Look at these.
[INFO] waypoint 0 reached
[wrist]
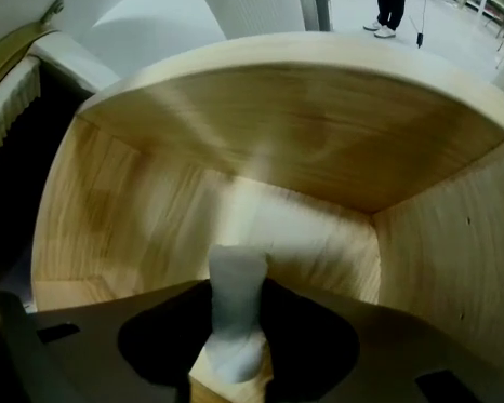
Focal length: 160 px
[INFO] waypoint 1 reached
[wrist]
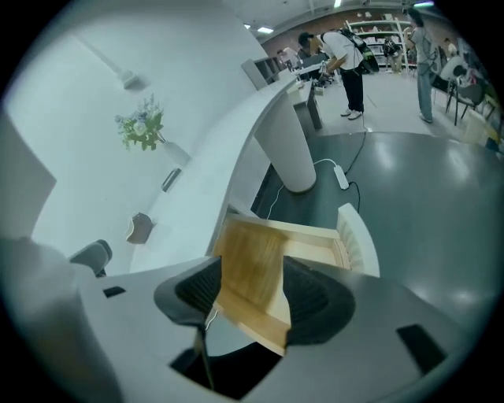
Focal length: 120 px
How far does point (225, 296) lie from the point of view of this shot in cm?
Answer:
27.3 centimeters.
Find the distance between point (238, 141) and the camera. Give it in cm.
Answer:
It's about 24.0 centimeters away.
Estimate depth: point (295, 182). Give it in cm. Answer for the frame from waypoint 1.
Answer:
84.5 centimeters or so.
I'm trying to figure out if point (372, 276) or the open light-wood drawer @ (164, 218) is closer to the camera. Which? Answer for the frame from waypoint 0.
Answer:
Closer: point (372, 276)
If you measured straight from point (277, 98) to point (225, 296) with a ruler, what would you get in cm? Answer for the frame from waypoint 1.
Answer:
Best guess: 63.9 centimeters.
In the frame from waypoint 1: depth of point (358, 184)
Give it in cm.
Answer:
67.8 centimeters, roughly.
